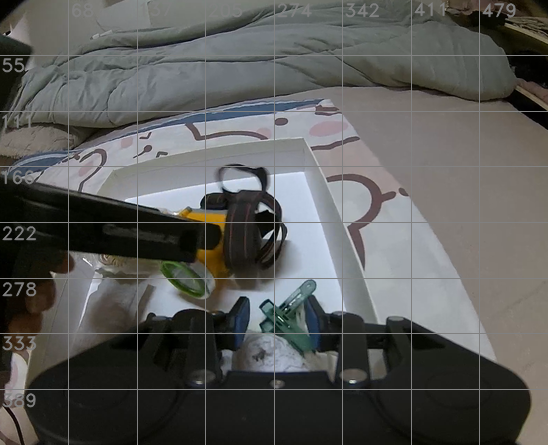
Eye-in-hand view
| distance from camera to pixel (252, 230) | 0.191 m |
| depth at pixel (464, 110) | 0.533 m |
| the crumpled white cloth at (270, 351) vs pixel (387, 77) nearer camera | the crumpled white cloth at (270, 351) |
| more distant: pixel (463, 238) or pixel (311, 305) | pixel (463, 238) |
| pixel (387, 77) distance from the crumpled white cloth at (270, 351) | 0.752 m |
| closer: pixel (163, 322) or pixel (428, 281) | pixel (163, 322) |
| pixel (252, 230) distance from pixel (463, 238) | 0.246 m |
